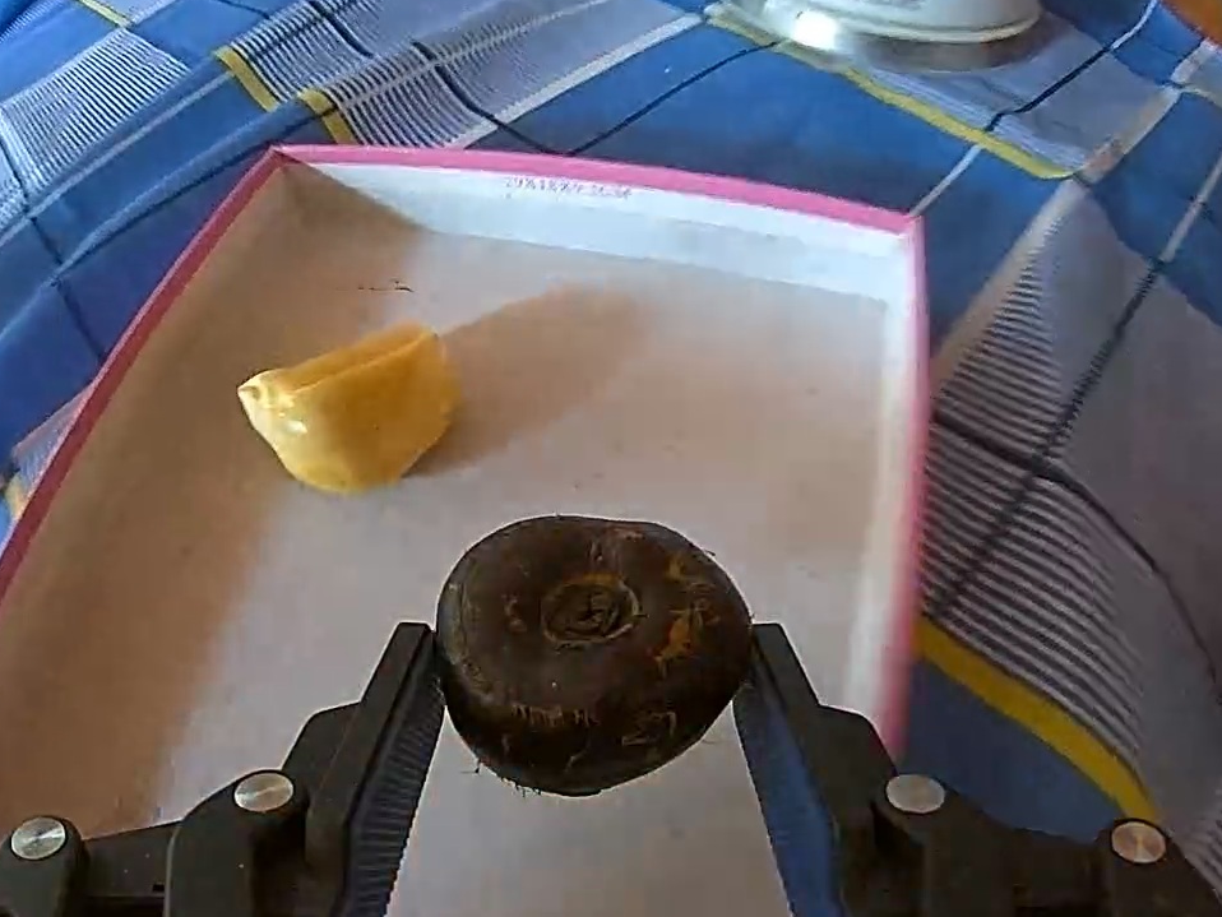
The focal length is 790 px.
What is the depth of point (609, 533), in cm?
11.5
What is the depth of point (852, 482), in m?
0.17
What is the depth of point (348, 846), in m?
0.07
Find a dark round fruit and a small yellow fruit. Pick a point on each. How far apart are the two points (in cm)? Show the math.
Dark round fruit: at (592, 644), depth: about 10.3 cm
Small yellow fruit: at (359, 413), depth: about 16.1 cm
Gap in the image plane: about 5.9 cm
Depth gap = 16.1 - 10.3 = 5.8 cm
Distance = sqrt(gap in the image plane^2 + depth gap^2) = sqrt(5.9^2 + 5.8^2) = 8.3 cm
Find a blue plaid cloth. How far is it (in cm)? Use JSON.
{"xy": [1202, 362], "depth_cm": 17.8}
